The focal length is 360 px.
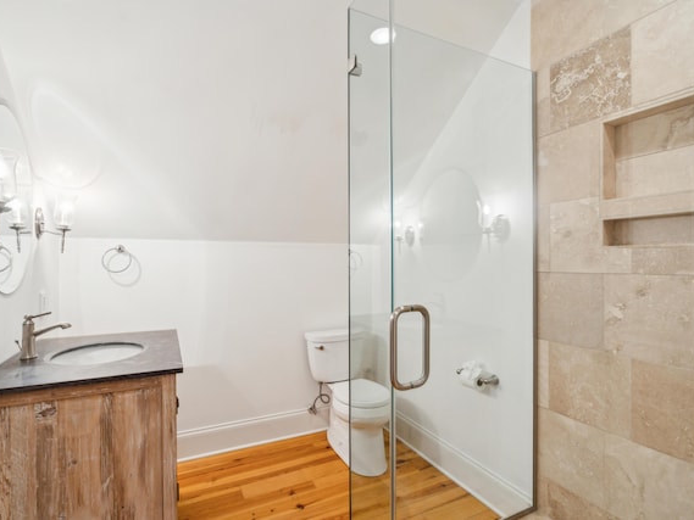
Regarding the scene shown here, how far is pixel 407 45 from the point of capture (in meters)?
1.36

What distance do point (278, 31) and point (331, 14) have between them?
0.26 m

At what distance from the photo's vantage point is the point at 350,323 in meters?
1.41

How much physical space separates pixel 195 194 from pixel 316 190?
29.6 inches

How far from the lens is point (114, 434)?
1244 mm

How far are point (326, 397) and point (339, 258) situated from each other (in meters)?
1.04

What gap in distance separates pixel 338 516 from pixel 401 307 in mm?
1220

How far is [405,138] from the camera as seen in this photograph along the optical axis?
1.34 meters

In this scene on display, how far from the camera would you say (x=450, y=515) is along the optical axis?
5.01ft

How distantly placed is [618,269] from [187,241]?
2229 mm

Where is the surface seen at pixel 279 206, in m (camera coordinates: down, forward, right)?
(-0.36, 2.38, -0.45)

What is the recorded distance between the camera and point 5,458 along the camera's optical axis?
111cm

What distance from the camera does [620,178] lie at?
1.35 m

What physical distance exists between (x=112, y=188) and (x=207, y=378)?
1.30 metres

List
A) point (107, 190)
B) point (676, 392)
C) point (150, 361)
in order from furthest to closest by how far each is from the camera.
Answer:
point (107, 190)
point (150, 361)
point (676, 392)

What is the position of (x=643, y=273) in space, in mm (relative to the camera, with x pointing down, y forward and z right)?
(45, 1268, 1008)

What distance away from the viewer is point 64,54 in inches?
60.2

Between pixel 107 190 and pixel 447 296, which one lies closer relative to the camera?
pixel 447 296

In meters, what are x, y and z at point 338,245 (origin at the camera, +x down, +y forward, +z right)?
(-0.11, 2.75, -0.07)

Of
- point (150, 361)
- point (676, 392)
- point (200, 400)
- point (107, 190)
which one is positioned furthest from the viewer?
point (200, 400)

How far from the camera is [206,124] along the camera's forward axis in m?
1.90

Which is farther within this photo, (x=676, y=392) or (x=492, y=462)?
(x=492, y=462)
